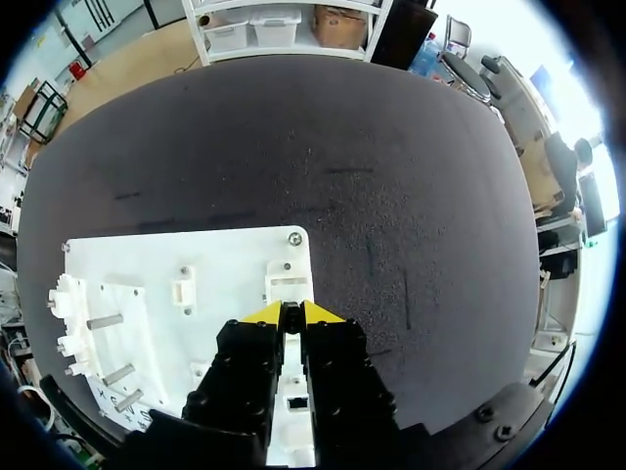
camera range to the white block at 289,286 ... 0.122 m
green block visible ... no
range the spot at pixel 152,329 to the board at 236,258 ... 0.102 m
the spot at pixel 271,213 z-depth ... 0.158 m
